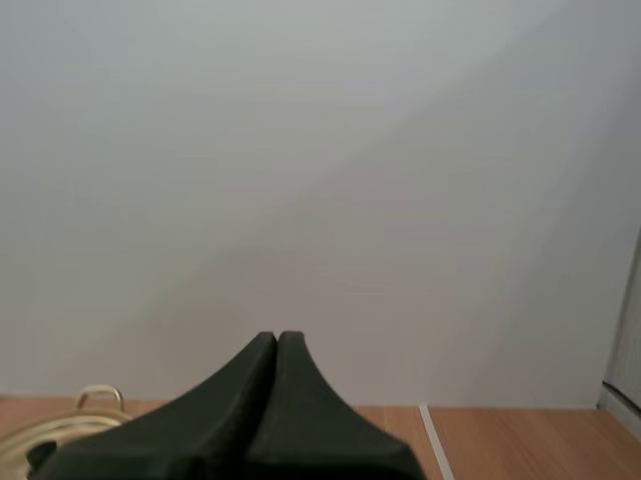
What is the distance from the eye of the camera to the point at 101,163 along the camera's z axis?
472 millimetres

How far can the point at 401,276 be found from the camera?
51.1 centimetres

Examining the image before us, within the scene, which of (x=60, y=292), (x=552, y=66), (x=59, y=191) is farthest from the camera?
(x=60, y=292)

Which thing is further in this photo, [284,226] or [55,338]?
[55,338]

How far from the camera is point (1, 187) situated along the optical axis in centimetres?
48.2

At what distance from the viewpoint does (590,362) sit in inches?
21.53

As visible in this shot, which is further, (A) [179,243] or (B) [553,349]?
(B) [553,349]

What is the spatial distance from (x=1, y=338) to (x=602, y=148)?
0.83m

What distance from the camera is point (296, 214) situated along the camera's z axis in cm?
48.8

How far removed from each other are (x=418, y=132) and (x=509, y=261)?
0.21 metres

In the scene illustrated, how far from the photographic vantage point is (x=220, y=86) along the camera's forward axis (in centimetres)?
44.7

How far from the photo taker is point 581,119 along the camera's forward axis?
457 millimetres

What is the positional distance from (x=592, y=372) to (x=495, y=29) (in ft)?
1.58

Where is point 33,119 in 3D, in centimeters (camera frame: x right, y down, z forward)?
(-34.6, -14.9, 46.0)

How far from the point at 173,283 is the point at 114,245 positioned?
8.9 centimetres

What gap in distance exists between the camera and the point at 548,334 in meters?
0.54

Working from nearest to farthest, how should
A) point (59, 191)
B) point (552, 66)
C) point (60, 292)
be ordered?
point (552, 66) → point (59, 191) → point (60, 292)

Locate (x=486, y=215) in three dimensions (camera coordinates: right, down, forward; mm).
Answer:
(206, -36, 489)

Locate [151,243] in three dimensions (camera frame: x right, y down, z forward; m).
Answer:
(-0.221, -0.001, 0.500)

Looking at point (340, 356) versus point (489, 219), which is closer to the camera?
point (489, 219)

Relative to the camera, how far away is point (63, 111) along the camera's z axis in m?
0.46

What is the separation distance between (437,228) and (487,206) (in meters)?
0.07

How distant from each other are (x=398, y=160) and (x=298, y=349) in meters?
0.40
